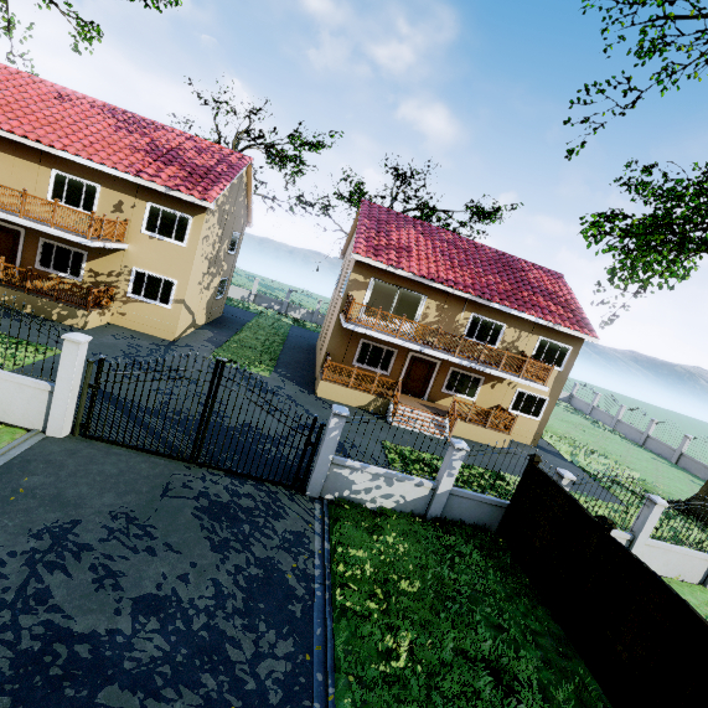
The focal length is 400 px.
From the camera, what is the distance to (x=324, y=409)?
1705cm

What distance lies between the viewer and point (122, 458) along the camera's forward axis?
945cm

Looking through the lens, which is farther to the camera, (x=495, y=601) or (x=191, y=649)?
(x=495, y=601)

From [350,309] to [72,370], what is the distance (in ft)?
33.2

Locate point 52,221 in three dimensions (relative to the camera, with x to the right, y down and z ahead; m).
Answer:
(-11.33, -5.00, 15.04)

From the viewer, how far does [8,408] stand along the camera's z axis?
30.6 ft

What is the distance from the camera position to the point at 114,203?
58.2 ft

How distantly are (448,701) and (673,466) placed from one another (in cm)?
3115

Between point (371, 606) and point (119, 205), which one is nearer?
point (371, 606)

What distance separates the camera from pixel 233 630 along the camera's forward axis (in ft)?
20.5

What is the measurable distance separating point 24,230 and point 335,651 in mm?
20821

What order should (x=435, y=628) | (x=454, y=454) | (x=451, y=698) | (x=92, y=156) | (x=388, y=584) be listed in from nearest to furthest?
1. (x=451, y=698)
2. (x=435, y=628)
3. (x=388, y=584)
4. (x=454, y=454)
5. (x=92, y=156)

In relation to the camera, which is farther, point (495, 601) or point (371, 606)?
point (495, 601)

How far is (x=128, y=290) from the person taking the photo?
1859 centimetres

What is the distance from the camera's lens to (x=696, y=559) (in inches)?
483

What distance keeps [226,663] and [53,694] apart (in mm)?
2033

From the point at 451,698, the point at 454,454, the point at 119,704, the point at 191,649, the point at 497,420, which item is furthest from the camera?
the point at 497,420

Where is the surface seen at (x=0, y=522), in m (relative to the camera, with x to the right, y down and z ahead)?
(-5.97, 2.85, 6.77)

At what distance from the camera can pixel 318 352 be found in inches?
999

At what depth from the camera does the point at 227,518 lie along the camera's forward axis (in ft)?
28.3

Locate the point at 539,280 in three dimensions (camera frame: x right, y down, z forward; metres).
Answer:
(10.85, -4.26, 22.99)

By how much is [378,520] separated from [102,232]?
15.3 m

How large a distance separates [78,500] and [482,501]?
966cm
